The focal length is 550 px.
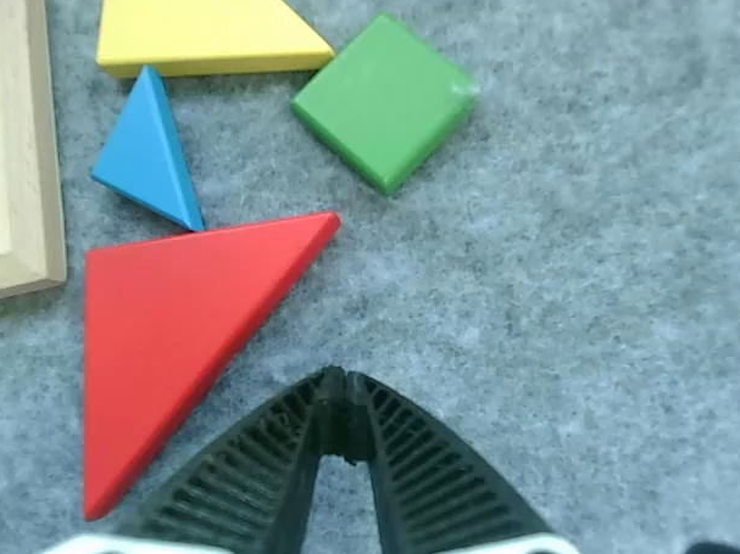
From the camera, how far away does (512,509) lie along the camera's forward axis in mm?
85

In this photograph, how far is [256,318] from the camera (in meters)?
0.130

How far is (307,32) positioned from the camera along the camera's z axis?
0.468ft

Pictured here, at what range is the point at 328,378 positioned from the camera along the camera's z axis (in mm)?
118

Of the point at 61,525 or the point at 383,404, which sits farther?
the point at 61,525

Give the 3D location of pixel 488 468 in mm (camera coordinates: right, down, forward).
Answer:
(20, 32, 93)

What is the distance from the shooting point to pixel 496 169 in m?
0.139

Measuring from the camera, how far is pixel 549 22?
14.2 cm

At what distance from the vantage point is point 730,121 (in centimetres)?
13.1

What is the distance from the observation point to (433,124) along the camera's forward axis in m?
0.132

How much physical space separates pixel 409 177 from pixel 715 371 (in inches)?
3.37

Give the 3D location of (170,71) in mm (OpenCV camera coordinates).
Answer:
(-55, -56, 153)

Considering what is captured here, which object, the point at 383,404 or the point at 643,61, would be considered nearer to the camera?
the point at 383,404

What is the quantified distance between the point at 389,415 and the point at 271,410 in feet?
0.078

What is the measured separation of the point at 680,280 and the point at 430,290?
59 millimetres

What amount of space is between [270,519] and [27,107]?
136 millimetres

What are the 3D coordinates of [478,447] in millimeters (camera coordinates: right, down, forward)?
(26, 41, 130)

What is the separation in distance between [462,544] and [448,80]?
102 mm

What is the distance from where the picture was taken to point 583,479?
12.6 centimetres

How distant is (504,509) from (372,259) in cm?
7.2

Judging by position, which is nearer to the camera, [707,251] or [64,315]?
[707,251]
